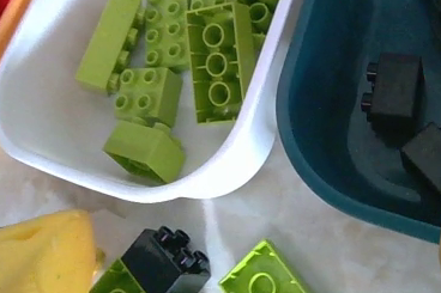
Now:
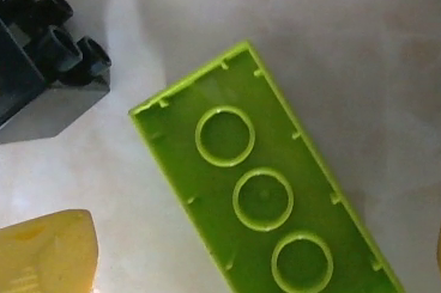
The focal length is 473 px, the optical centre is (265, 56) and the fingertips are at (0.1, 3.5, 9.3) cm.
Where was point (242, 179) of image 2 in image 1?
out of view
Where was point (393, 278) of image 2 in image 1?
out of view
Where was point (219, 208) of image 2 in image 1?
out of view
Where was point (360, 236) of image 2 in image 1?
out of view
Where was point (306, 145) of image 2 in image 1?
[298, 286]
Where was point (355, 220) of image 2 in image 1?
out of view
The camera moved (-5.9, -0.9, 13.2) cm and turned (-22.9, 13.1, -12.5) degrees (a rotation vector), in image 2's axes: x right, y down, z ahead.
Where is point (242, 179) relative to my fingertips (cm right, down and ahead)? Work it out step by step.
Match in image 1: out of view, so can't triangulate
Depth by eye ≈ 10.2 cm
Right of the camera = (x - centre x) × depth / focal length = (242 - 265) × 10.2 / 473 = -0.5 cm
Down from the camera = (y - centre y) × depth / focal length = (179 - 56) × 10.2 / 473 = 2.7 cm
Offset = (right, down, depth) - fingertips = (-0.5, 2.7, 10.2) - (0.1, 3.5, 9.3) = (-0.6, -0.8, 0.9) cm
If I closed now, would that point be between the fingertips? maybe
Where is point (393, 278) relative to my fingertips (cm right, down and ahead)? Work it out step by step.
Match in image 1: out of view, so can't triangulate
Depth by eye ≈ 9.7 cm
Right of the camera = (x - centre x) × depth / focal length = (393 - 265) × 9.7 / 473 = 2.6 cm
Down from the camera = (y - centre y) × depth / focal length = (278 - 56) × 9.7 / 473 = 4.6 cm
Offset = (right, down, depth) - fingertips = (2.6, 4.6, 9.7) - (0.1, 3.5, 9.3) = (2.5, 1.1, 0.4) cm
If I closed now, would that point be between the fingertips? maybe
